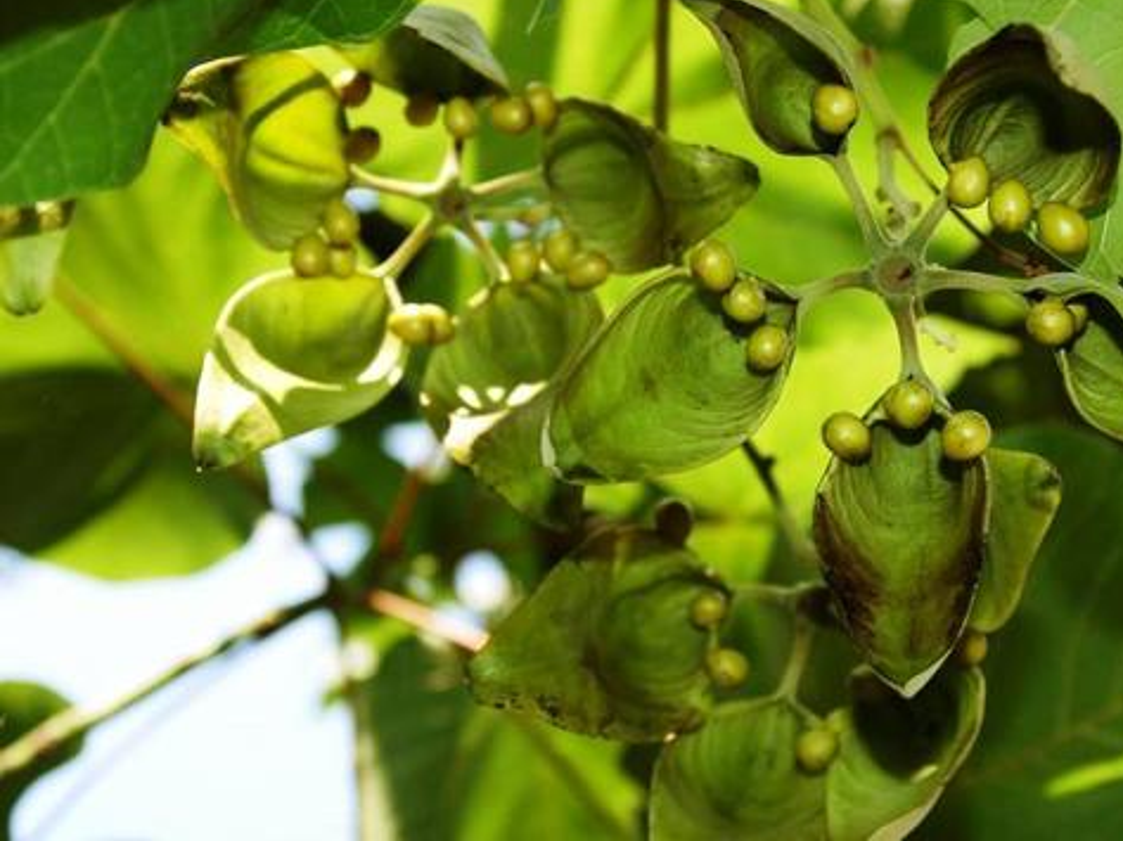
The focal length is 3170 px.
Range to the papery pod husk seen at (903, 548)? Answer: From the lens, the papery pod husk seen at (903, 548) is about 56.7 cm away.
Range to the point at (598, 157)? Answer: From the lens, the point at (598, 157) is about 64.3 cm away.
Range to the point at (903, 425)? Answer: From the lens, the point at (903, 425) is about 57.2 cm away.
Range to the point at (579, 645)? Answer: From the lens, the point at (579, 645) is about 62.9 cm away.
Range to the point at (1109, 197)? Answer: From the lens, the point at (1109, 197) is about 57.7 cm away.
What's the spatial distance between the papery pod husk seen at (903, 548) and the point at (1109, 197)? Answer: As the crow flies, the papery pod husk seen at (903, 548) to the point at (1109, 197) is 7.4 cm.
